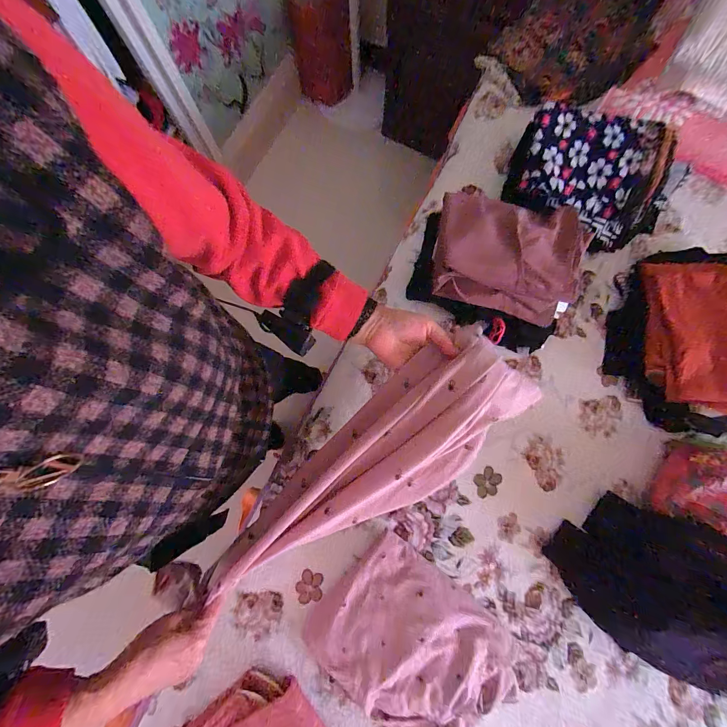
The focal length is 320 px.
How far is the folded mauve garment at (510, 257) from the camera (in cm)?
67.1
